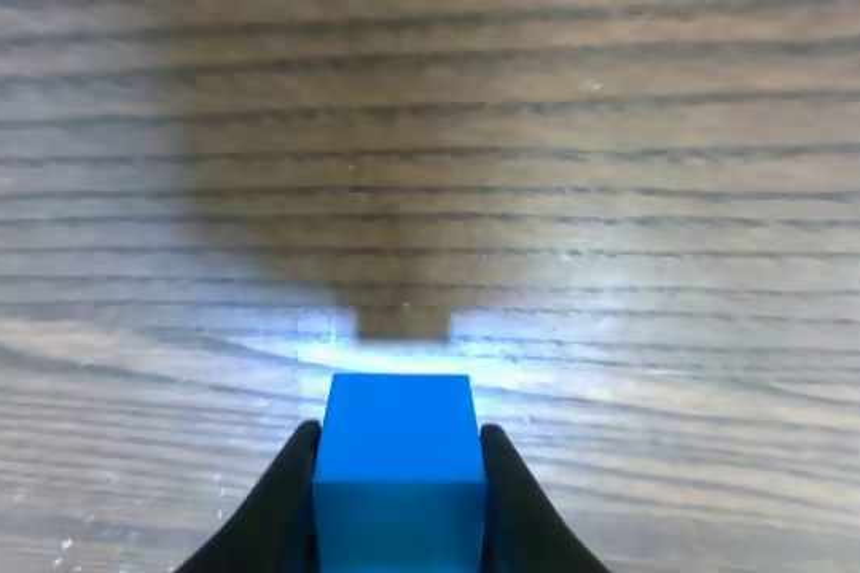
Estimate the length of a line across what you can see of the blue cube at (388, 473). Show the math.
True size ~ 2.4 cm
Endpoints: (316, 473), (483, 473)
Size in pixels = 483 - 316 = 167 px
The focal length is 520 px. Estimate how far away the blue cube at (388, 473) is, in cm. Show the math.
Depth = focal length * true size / size in pixels = 520 * 2.4 / 167 = 7.5 cm
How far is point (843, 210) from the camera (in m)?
0.12
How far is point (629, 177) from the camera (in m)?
0.12
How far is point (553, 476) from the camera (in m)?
0.15
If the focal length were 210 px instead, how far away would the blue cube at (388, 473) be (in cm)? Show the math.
Depth = focal length * true size / size in pixels = 210 * 2.4 / 167 = 3.0 cm
